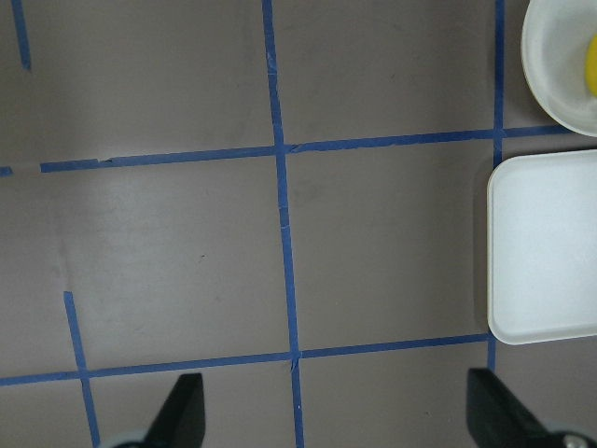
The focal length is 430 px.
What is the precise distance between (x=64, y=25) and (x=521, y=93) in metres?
0.47

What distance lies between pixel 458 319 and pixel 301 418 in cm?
22.3

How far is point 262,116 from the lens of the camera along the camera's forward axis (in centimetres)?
45.1

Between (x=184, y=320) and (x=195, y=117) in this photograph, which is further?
(x=184, y=320)

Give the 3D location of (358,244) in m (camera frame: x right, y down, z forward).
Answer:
(0.065, 0.022, 0.486)

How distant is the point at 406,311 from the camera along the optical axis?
0.51 m

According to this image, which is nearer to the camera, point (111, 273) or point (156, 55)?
point (156, 55)

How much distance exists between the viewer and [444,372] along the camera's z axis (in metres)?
0.52

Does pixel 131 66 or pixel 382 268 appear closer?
pixel 131 66

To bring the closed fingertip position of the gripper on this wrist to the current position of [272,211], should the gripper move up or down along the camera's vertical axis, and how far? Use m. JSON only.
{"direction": "up", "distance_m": 0.071}

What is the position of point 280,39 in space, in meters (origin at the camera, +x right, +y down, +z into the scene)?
(-0.020, -0.186, 0.437)

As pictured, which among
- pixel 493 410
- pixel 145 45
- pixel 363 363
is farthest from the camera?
pixel 363 363

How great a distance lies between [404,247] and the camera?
19.27 inches

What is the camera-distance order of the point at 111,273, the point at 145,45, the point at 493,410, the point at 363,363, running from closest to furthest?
the point at 493,410
the point at 145,45
the point at 111,273
the point at 363,363

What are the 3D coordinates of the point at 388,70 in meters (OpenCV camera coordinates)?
(0.091, -0.159, 0.449)

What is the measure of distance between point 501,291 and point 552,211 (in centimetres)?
10.7

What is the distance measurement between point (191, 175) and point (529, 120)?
36.7cm

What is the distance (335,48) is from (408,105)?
0.10m

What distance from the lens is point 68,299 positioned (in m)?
0.48

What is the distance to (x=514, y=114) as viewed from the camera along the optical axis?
46.5cm

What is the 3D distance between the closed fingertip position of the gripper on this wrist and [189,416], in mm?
54

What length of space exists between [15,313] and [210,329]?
21.7 centimetres

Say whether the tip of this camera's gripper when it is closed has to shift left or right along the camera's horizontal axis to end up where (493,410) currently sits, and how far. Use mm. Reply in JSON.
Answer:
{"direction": "right", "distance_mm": 44}

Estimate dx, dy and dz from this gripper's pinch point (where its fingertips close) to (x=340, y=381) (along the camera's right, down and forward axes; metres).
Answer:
(0.037, 0.131, 0.359)

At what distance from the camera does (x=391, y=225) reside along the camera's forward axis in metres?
0.48

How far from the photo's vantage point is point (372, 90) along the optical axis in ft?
1.48

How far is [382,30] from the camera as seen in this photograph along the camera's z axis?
0.44 metres
